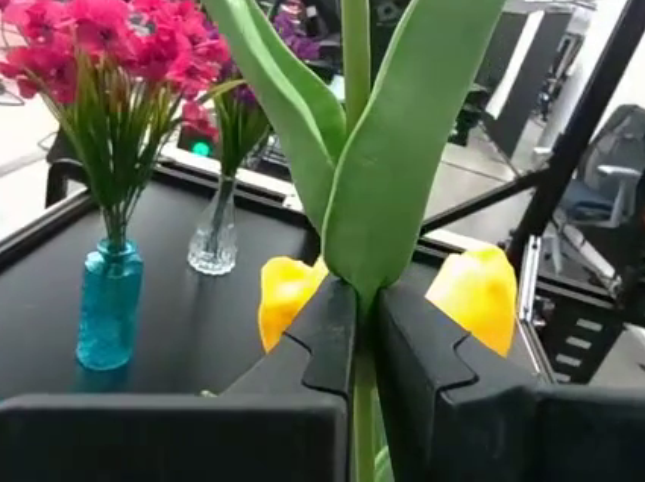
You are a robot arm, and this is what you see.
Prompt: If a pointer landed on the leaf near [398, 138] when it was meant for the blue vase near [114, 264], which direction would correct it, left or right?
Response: Left

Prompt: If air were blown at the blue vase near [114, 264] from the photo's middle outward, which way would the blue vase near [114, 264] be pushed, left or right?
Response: Left

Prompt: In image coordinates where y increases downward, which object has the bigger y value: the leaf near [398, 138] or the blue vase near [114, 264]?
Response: The blue vase

